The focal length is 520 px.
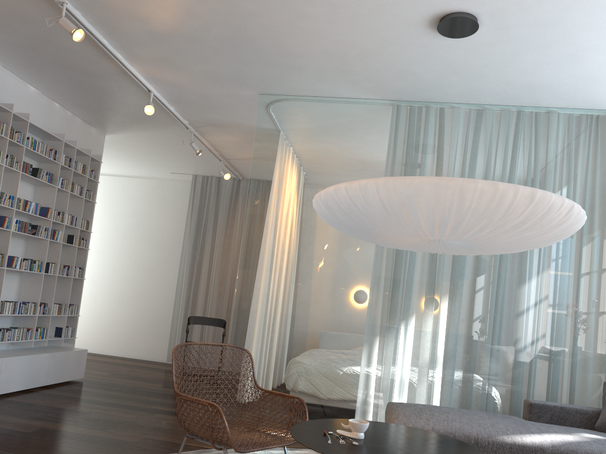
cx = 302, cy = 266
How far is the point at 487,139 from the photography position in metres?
4.14

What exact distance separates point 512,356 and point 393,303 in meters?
0.97

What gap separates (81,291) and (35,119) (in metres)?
1.79

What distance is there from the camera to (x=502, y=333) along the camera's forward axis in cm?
397

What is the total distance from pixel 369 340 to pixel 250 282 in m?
1.08

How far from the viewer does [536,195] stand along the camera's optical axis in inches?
90.4

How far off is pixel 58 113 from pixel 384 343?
398 cm

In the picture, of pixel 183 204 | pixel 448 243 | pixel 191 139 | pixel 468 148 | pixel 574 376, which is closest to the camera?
pixel 448 243

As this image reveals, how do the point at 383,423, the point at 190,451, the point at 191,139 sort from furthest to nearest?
the point at 191,139, the point at 190,451, the point at 383,423

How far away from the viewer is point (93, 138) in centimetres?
595

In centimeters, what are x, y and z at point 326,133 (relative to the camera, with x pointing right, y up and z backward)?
(19, 110, -434)

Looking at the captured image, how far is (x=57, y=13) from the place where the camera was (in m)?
3.50

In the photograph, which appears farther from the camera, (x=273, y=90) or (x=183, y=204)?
(x=183, y=204)

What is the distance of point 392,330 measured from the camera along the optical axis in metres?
4.10

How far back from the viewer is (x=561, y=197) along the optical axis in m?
2.37

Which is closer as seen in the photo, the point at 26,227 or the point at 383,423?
the point at 383,423

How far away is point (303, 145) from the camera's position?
4.36 meters

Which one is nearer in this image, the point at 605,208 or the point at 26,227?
the point at 605,208

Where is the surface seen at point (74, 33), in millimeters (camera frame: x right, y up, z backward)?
(-1410, 1437, -3226)

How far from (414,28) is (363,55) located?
48 centimetres

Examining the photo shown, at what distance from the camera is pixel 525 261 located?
400 centimetres

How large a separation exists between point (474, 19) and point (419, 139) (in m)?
1.28

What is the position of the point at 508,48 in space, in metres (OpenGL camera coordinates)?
(1.30, 1.38, -3.31)
